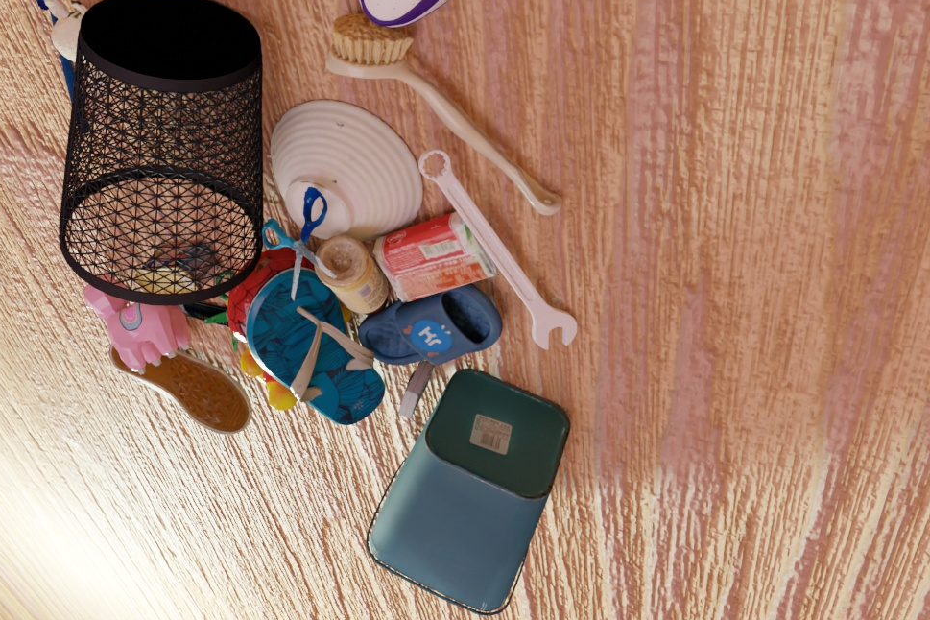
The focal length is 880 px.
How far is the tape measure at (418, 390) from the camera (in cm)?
108.3
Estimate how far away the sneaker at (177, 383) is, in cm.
132.2
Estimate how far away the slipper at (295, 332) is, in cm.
102.8
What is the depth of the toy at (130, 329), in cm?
124.3
